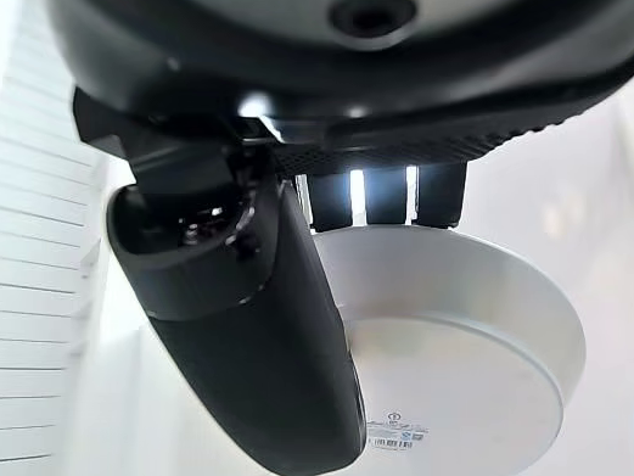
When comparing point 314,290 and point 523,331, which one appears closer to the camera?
point 314,290

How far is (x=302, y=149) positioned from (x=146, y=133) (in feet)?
0.093

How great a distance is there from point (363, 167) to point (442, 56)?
0.040 m

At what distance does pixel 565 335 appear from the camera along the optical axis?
122 mm

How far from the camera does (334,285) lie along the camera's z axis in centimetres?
11.0

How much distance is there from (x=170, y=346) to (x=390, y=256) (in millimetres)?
70

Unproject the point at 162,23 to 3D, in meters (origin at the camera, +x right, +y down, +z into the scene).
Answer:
(-0.018, -0.024, 0.045)

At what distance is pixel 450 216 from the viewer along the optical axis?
12.4cm

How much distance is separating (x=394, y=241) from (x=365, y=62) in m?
0.072

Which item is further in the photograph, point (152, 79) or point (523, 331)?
point (523, 331)

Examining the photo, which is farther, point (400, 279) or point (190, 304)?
point (400, 279)

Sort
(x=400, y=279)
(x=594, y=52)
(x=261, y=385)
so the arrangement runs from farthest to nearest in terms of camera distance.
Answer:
1. (x=400, y=279)
2. (x=261, y=385)
3. (x=594, y=52)

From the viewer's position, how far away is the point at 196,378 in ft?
0.202

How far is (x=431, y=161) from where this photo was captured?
84 mm

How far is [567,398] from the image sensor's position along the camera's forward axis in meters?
0.118

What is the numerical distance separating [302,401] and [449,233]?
0.233 feet

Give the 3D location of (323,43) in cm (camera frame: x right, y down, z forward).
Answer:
(0.1, -2.4, 4.7)

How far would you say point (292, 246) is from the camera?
0.210 feet

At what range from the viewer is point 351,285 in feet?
0.359

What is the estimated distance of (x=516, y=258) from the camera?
11.6 centimetres

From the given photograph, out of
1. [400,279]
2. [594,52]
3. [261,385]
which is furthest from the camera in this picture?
[400,279]

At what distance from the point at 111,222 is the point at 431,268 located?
0.084 metres

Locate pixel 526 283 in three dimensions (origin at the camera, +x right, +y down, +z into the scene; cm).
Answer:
(6.9, 1.5, 11.6)
